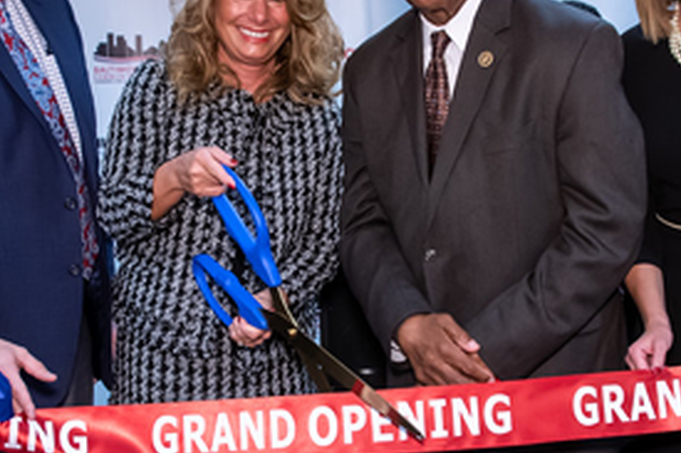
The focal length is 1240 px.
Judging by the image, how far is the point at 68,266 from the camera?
99.1 inches

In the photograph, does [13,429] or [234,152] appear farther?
[234,152]

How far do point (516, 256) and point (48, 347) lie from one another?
0.96 metres

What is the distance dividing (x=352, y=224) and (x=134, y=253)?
1.45ft

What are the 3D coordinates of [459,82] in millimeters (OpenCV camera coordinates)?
(220, -265, 2302)

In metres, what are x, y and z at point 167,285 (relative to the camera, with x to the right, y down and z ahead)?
(-0.34, 0.12, 2.44)

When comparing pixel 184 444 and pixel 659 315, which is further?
pixel 659 315

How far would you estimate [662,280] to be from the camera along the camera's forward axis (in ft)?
7.92

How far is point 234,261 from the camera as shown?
246 cm

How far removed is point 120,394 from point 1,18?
807 mm

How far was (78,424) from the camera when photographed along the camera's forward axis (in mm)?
2006

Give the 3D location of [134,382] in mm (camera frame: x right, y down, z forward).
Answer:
(-411, 312, 2479)

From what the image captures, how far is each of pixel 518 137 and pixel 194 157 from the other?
591 mm

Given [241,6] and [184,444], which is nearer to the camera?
[184,444]

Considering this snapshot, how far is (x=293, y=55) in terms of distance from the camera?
252cm

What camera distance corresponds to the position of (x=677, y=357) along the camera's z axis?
238cm

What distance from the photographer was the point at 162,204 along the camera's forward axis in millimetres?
2391

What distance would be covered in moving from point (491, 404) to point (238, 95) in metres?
0.83

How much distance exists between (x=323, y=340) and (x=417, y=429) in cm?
206

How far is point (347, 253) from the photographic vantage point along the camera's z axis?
8.04 feet

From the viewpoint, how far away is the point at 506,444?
2069 mm
